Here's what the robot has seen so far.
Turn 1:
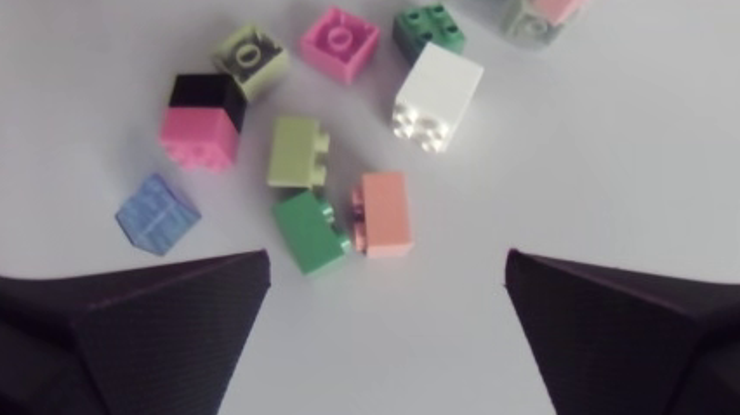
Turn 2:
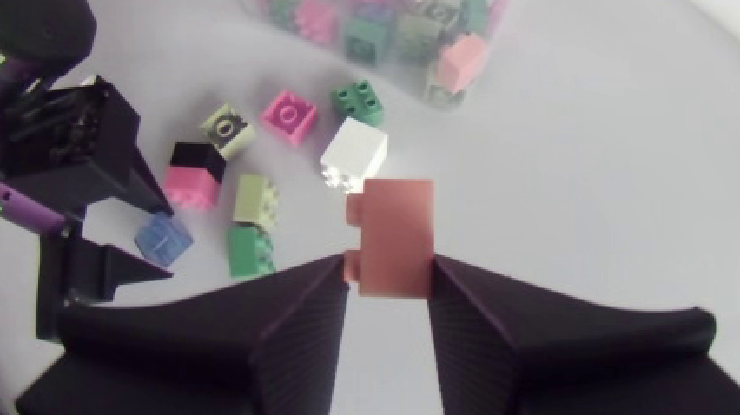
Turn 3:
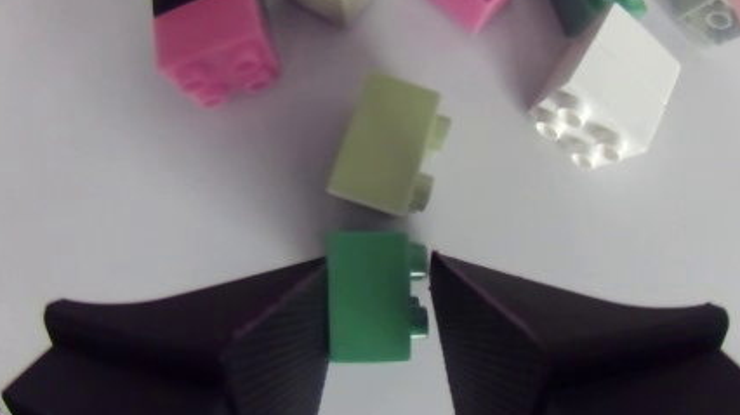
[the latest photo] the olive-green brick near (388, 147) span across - 2.0 cm
